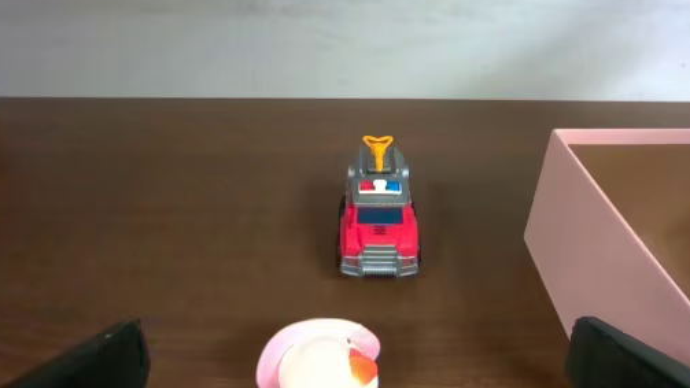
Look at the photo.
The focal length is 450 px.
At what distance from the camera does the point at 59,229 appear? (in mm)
~404mm
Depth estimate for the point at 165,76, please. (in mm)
~629mm
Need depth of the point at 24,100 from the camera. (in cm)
~64.9cm
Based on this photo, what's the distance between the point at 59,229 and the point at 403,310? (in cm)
~31.3cm
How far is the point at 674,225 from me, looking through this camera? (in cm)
~36.0cm
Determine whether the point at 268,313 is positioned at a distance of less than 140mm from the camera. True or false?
false
